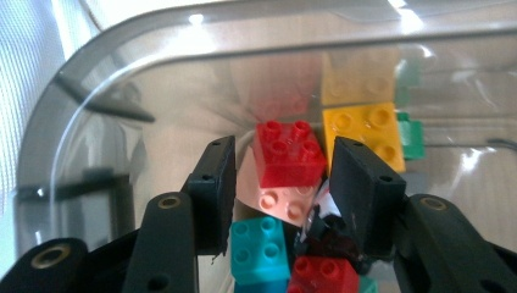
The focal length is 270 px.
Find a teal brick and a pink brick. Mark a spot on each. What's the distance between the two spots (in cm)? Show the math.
Teal brick: at (259, 241), depth ≈ 14.8 cm
Pink brick: at (277, 198), depth ≈ 15.2 cm
Gap across the image ≈ 2.5 cm
Depth gap = 15.2 - 14.8 = 0.4 cm
Straight-line distance = sqrt(gap across the image^2 + depth gap^2) = sqrt(2.5^2 + 0.4^2) = 2.5 cm
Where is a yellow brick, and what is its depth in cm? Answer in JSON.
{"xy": [366, 132], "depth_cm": 11.8}
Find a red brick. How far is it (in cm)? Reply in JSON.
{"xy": [289, 153], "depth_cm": 13.2}
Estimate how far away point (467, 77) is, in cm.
16.3
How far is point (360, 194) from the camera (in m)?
0.078
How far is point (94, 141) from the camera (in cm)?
6.0
